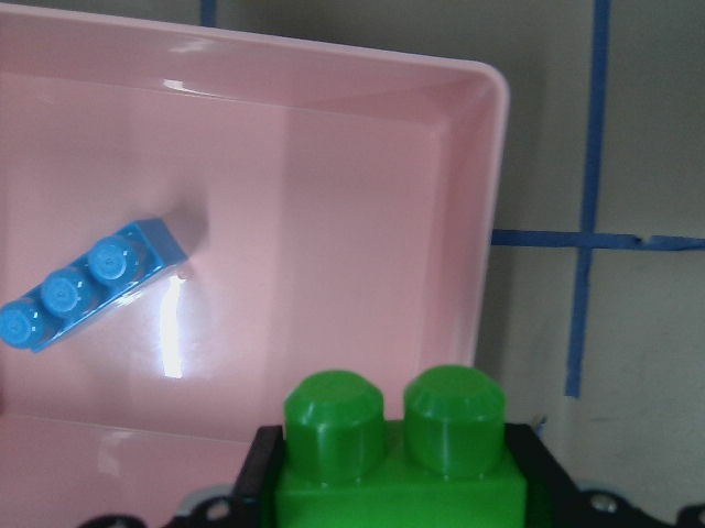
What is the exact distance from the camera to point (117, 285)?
0.898 ft

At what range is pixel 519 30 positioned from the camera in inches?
12.21

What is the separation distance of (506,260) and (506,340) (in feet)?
0.17

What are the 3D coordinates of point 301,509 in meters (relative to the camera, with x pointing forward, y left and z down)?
(0.126, 0.013, 0.061)

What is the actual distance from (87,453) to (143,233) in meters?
0.15

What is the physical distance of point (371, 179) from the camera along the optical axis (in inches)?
12.58

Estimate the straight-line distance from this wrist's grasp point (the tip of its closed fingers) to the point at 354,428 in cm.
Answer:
3.9

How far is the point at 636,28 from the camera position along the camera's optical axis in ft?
1.02

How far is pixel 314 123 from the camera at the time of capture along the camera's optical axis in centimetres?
31.6

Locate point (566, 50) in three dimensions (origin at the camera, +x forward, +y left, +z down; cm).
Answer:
(31.1, -12.9, -13.1)

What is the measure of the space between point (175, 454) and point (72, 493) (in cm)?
6.0

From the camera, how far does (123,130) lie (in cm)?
31.6

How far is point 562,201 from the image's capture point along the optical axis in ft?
1.06

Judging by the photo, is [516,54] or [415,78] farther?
[516,54]

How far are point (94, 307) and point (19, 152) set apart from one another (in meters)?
0.12

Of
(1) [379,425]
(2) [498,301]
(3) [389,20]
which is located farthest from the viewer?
(2) [498,301]

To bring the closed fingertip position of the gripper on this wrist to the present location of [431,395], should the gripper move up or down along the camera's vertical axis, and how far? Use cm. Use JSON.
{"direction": "up", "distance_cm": 2.4}

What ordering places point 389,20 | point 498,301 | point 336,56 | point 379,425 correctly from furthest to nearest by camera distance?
1. point 498,301
2. point 389,20
3. point 336,56
4. point 379,425

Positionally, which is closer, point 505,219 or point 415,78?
point 415,78

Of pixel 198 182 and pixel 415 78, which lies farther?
pixel 198 182

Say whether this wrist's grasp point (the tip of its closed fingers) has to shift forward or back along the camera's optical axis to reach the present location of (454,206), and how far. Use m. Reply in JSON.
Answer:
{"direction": "forward", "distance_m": 0.128}

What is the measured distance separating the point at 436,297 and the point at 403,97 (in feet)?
0.39

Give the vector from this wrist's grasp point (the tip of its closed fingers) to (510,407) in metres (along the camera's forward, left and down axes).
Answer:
(0.179, -0.091, 0.037)

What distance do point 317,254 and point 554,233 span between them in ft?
0.49

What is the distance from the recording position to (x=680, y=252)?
1.071ft

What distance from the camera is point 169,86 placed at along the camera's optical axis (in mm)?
305

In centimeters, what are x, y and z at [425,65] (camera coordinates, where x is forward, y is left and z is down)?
(21.7, -3.0, -8.4)
